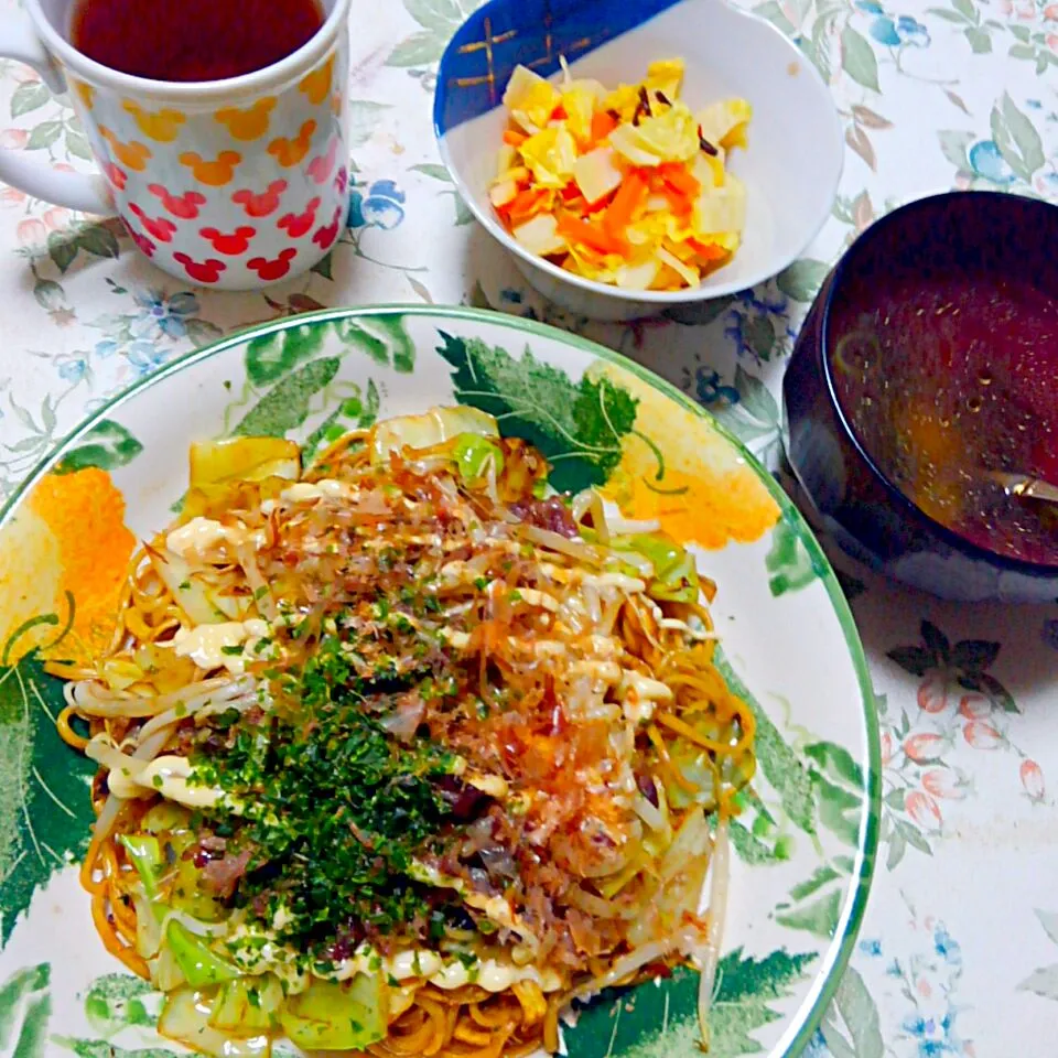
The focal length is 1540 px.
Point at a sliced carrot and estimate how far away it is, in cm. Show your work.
Position in the image: (625, 204)
Opposite edges: (610, 235), (639, 175)
Span in the image = sqrt((639 - 610)^2 + (235 - 175)^2) = 67 px
True span: about 2.0 cm
Depth = focal length * true span / span in the image = 1540 * 2.0 / 67 = 46.0 cm
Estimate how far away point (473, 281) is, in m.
0.49
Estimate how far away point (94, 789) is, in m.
0.41
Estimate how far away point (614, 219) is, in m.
0.46
